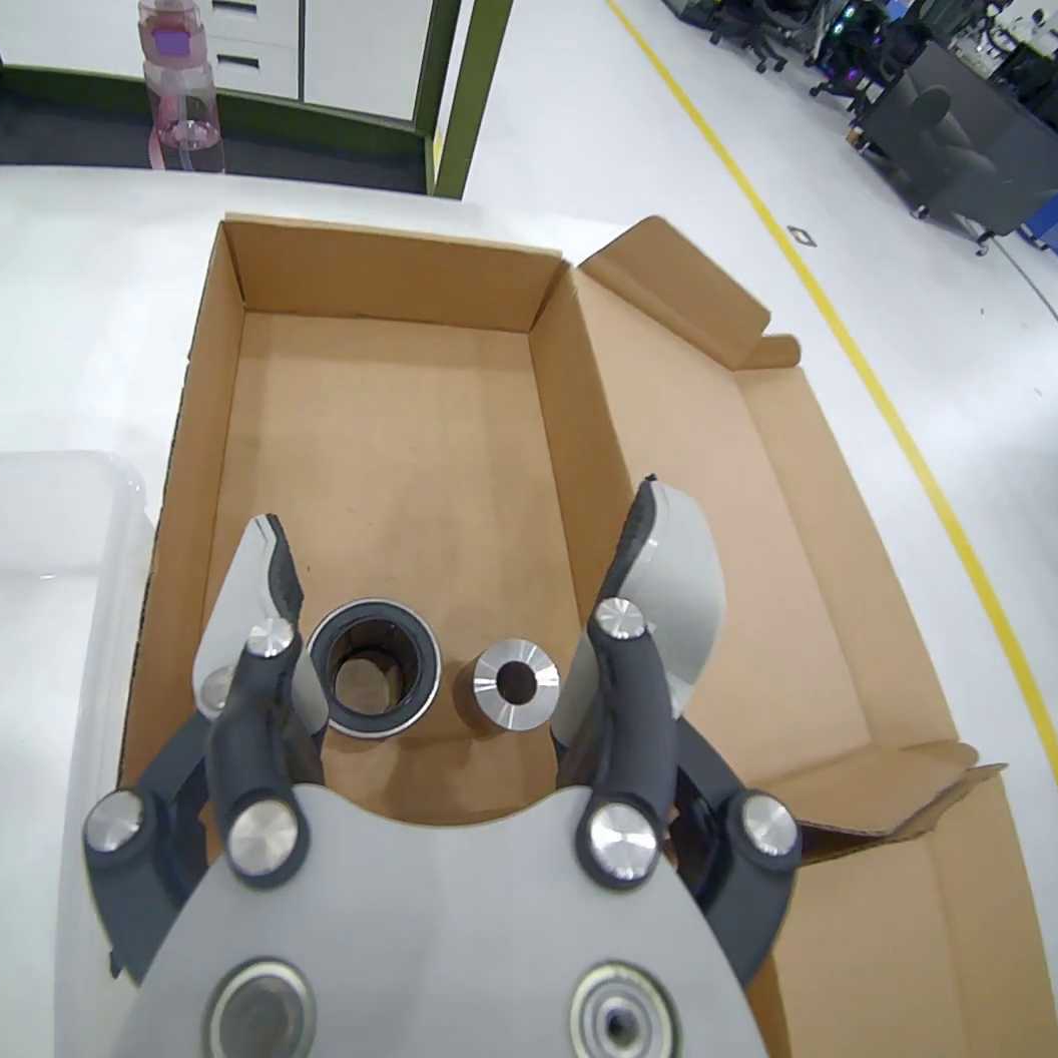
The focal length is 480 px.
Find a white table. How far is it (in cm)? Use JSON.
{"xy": [39, 251], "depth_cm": 32.0}
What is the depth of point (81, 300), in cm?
31.1
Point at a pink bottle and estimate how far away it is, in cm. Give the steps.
Pixel: (179, 91)
Endpoints: (146, 89), (214, 84)
Size in pixels = √((214 - 146)² + (89 - 84)²) = 68 px
True size ≈ 7.8 cm
Distance from the camera = focal length · true size / size in pixels = 480 · 7.8 / 68 = 55.1 cm
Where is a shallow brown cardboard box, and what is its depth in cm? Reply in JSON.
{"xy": [382, 430], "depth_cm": 30.7}
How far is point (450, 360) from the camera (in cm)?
34.1
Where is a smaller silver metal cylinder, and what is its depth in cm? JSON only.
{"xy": [518, 712], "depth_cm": 20.3}
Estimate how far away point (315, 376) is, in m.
0.314
